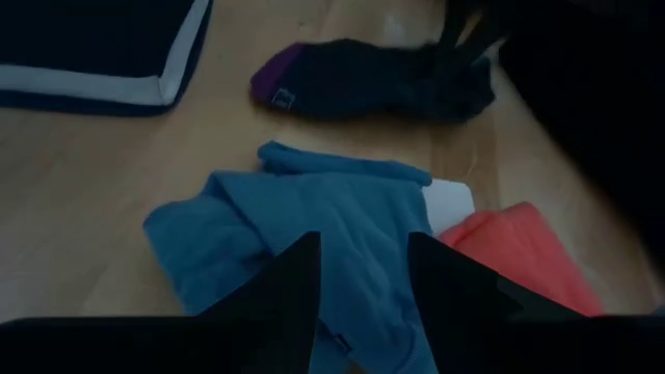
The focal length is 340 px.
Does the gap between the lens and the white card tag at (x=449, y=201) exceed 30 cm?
Nope.
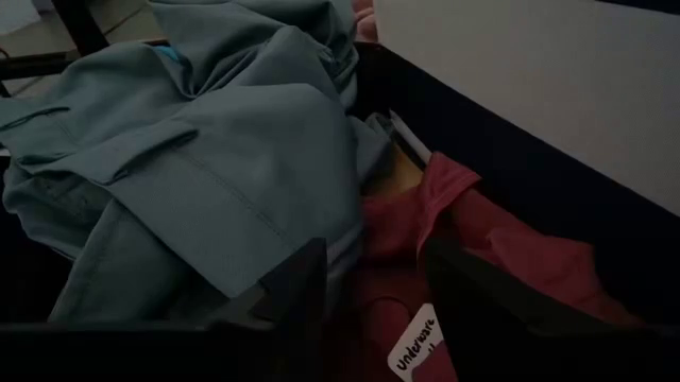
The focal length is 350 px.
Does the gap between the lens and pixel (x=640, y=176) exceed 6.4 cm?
Yep.
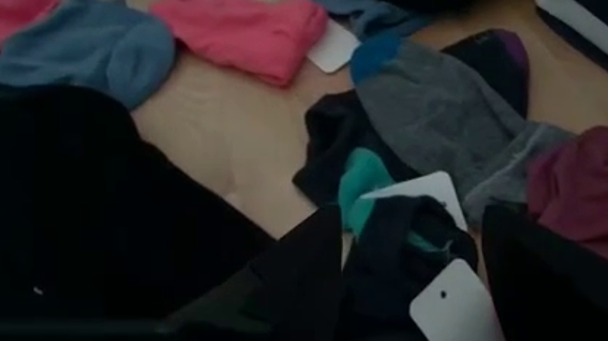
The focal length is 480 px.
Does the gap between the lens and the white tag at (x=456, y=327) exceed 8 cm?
Yep.
